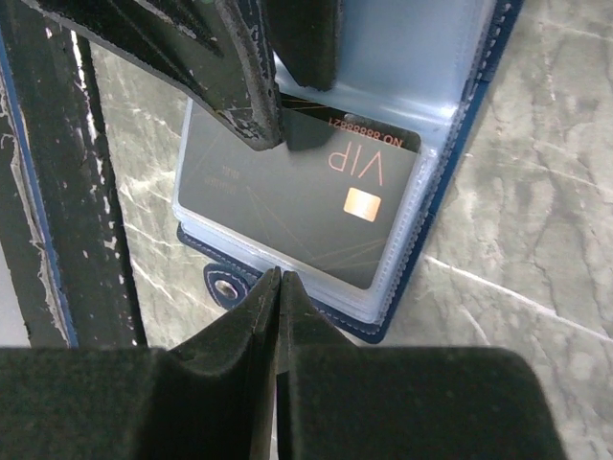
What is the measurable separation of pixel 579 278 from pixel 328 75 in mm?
100

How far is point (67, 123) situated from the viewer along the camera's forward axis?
21.4 centimetres

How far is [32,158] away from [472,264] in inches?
9.54

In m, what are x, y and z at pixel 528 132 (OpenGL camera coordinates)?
(0.065, 0.028, -0.122)

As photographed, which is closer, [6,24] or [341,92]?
[341,92]

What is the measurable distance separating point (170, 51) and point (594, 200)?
124 millimetres

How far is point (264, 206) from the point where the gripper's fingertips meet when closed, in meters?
0.027

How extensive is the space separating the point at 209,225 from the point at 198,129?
3.8cm

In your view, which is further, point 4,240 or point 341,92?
point 4,240

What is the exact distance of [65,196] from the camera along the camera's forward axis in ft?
0.763

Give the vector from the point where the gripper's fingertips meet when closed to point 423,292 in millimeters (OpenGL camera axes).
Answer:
(52, -5, -3)

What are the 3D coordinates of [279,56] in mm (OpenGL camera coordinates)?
(-9, 58, -137)

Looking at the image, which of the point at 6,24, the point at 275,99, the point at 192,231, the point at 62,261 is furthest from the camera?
the point at 62,261

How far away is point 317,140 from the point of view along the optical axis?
0.451 ft

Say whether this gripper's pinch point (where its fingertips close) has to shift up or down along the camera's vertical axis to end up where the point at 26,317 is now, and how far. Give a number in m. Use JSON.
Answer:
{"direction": "down", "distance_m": 0.044}

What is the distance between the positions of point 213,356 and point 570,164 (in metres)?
0.111

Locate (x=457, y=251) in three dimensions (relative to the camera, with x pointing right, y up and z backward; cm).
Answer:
(5.1, -0.7, -14.2)

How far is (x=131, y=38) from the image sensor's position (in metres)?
0.105

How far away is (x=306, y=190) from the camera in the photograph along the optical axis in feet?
0.468

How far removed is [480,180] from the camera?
0.132 metres

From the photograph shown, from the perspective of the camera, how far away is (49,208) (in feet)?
0.796

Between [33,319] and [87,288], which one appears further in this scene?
[33,319]

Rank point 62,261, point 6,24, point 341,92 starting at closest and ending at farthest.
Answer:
1. point 341,92
2. point 6,24
3. point 62,261

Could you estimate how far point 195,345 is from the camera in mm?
81

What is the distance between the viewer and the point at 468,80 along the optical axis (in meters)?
0.120

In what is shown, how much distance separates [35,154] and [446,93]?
226 mm

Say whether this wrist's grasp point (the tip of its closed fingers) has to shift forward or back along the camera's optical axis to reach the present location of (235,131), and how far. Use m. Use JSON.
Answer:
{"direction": "back", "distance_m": 0.025}
